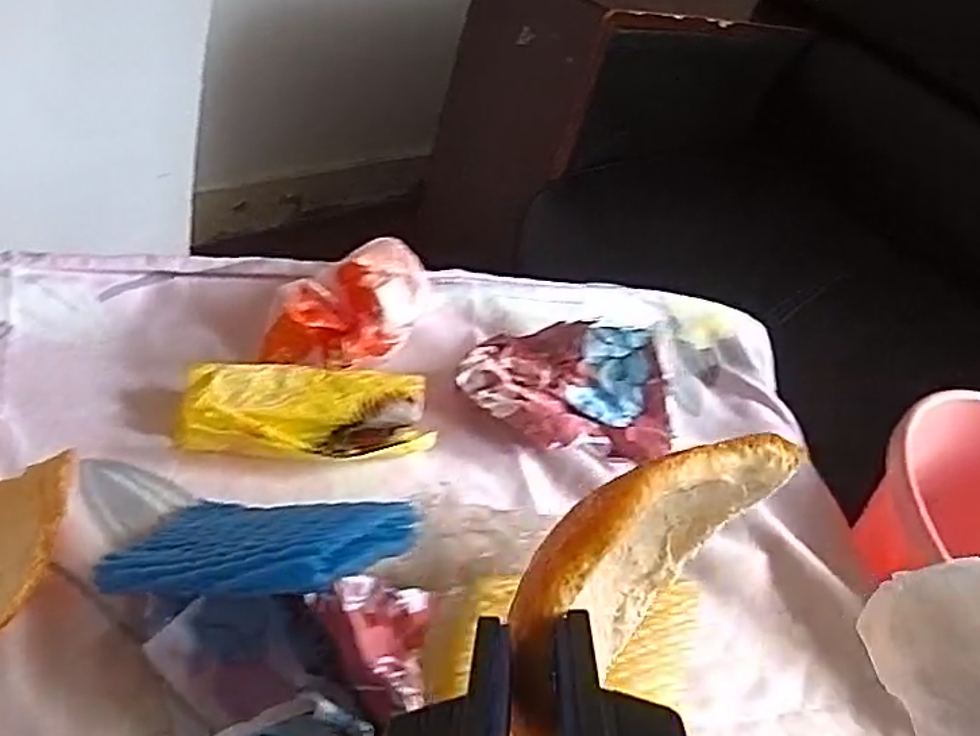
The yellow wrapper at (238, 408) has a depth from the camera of 11.4 inches.
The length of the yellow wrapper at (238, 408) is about 3.6 inches.
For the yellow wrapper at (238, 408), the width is 1.3 inches.
